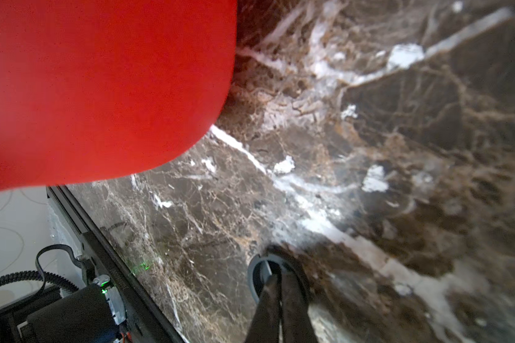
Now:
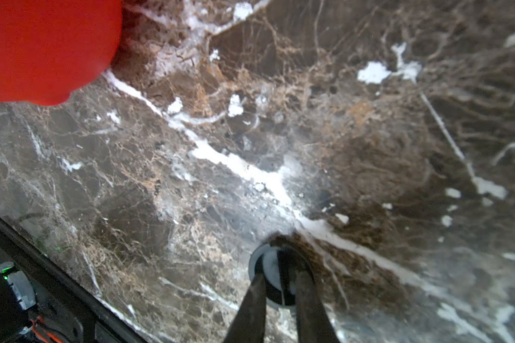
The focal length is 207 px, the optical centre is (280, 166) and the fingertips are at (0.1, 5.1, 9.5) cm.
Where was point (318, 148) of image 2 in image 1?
out of view
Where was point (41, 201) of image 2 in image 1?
[132, 227]
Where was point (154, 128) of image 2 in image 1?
[255, 185]
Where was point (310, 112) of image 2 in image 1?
out of view
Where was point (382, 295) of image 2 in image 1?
out of view
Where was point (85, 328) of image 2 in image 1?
out of view
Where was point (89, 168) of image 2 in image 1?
[179, 209]
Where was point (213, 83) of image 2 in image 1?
[343, 146]
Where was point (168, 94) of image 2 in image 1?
[276, 151]
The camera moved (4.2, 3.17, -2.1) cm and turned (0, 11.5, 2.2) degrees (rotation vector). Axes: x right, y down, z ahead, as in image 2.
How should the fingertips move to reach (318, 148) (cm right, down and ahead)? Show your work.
In image 1: out of view, so can't triangulate
Depth by eye ≈ 9.2 cm
Right of the camera = (x - centre x) · depth / focal length = (318 - 280) · 9.2 / 207 = 1.7 cm
Down from the camera = (y - centre y) · depth / focal length = (148 - 166) · 9.2 / 207 = -0.8 cm
From the fingertips = (right, down, depth) - fingertips = (1.7, -0.8, 9.2) - (0.1, 5.1, 9.5) = (1.6, -5.9, -0.3) cm
Would closing now pinch that exact spot? no
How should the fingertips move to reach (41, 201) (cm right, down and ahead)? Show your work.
In image 1: (132, 227)
Lens distortion: small
With the camera's turn undone = (132, 227) rotated by (0, -11.5, -2.2) degrees = (61, 246)
Disparity in y = 246 - 201 = 45 px
Pixels from centre = 246 - 166 = 80 px
Depth = (focal length · move down - pixels from centre · move ahead) / disparity = (207 · 3.17 - 80 · (-2.1)) / 45 = (656.19 - (-168)) / 45 = 824.19 / 45 = 18.3 cm
Right of the camera ≈ -21.3 cm
Down from the camera ≈ 2.9 cm
From the fingertips = (right, down, depth) - fingertips = (-21.3, 2.9, 18.3) - (0.1, 5.1, 9.5) = (-21.4, -2.2, 8.8) cm
Would closing now pinch that exact spot? no
